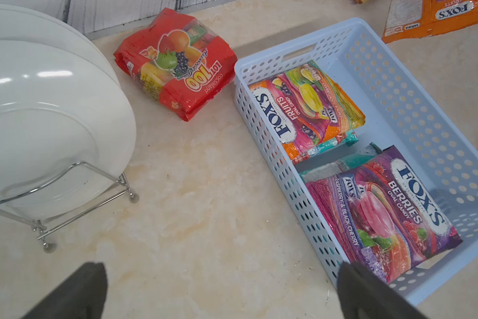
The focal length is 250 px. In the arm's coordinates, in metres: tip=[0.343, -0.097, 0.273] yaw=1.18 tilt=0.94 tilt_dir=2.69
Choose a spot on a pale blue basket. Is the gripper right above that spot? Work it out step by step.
Pale blue basket: at (427, 108)
Going straight down, the gripper lands at: (197, 264)
Offset right in the image ≈ 0.331 m
Offset up in the image ≈ 0.192 m
Image right, in the arm's axes = (cos(yaw), sin(yaw)) = (cos(1.18), sin(1.18)) = (0.381, 0.925)
Image up, in the arm's axes = (-sin(yaw), cos(yaw)) = (-0.925, 0.381)
Move = offset right * image right + offset up * image up = 0.331 * (0.381, 0.925) + 0.192 * (-0.925, 0.381) = (-0.051, 0.379) m
Target = tip + move = (0.343, -0.097) + (-0.051, 0.379) = (0.292, 0.282) m
Length of the move = sqrt((-0.051)^2 + 0.379^2) = 0.382 m
Lined up (within 0.02 m)? 0.382 >= 0.02, so no
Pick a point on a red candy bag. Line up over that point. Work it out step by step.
Red candy bag: at (177, 64)
Going straight down, the gripper lands at: (197, 264)
Offset right in the image ≈ -0.039 m
Offset up in the image ≈ 0.258 m
Image right, in the arm's axes = (cos(yaw), sin(yaw)) = (cos(1.18), sin(1.18)) = (0.381, 0.925)
Image up, in the arm's axes = (-sin(yaw), cos(yaw)) = (-0.925, 0.381)
Move = offset right * image right + offset up * image up = -0.039 * (0.381, 0.925) + 0.258 * (-0.925, 0.381) = (-0.254, 0.062) m
Target = tip + move = (0.343, -0.097) + (-0.254, 0.062) = (0.089, -0.035) m
Length of the move = sqrt((-0.254)^2 + 0.062^2) = 0.261 m
Lined up before moving (within 0.02 m)? 0.261 >= 0.02, so no
